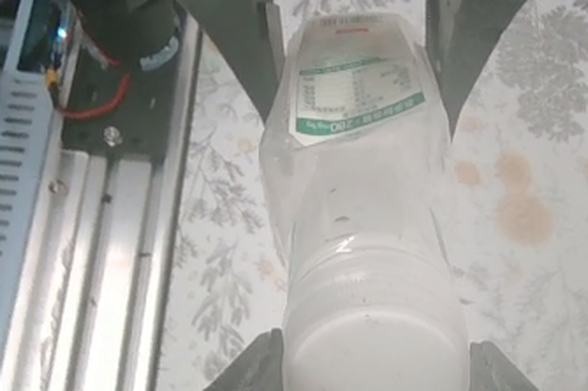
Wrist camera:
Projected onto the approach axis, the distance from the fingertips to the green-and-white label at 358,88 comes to ten centimetres.
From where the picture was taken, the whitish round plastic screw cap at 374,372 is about fourteen centimetres away.
